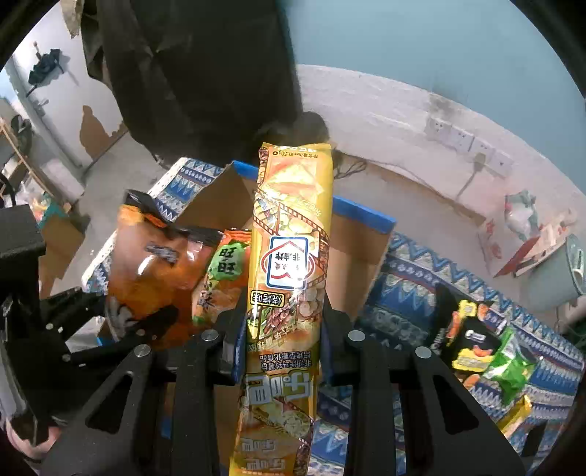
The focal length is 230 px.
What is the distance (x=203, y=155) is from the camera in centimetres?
62.5

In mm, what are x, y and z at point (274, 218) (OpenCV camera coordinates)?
(-4, -9, 106)

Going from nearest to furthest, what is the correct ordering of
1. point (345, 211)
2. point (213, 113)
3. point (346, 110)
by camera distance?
point (345, 211)
point (213, 113)
point (346, 110)

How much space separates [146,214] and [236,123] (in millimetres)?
622

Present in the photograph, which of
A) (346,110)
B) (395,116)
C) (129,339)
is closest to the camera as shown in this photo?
(129,339)

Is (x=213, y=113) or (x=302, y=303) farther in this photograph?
(x=213, y=113)

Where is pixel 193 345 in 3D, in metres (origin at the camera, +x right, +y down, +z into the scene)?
(-0.033, 0.040, 0.072)

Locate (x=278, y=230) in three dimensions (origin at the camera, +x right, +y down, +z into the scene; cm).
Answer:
(-0.2, -0.3, 10.4)

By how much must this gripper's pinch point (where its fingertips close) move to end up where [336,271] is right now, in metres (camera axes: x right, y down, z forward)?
(0.072, 0.011, 0.177)

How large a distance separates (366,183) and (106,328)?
915mm

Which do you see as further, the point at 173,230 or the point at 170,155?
the point at 170,155

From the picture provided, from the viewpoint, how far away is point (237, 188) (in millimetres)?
323

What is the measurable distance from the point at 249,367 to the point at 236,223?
28.3 centimetres

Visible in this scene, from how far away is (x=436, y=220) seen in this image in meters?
0.714

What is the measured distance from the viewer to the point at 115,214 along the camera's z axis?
1.088 meters

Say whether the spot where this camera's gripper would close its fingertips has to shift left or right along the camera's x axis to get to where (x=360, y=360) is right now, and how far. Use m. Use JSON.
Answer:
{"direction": "right", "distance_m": 0.025}

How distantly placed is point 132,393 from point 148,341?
100mm

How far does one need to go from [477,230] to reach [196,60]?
1099mm

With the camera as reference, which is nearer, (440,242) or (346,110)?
(440,242)

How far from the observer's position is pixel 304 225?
10.5cm

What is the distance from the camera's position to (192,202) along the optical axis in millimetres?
269

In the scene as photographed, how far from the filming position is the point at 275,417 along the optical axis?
79 mm

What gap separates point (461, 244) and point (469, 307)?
62.0 cm

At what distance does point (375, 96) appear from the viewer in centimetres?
61.0

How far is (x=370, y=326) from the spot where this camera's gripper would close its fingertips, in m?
0.178

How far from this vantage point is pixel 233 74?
520 mm

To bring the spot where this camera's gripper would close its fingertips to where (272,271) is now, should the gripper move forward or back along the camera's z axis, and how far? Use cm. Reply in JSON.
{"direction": "back", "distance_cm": 3.0}
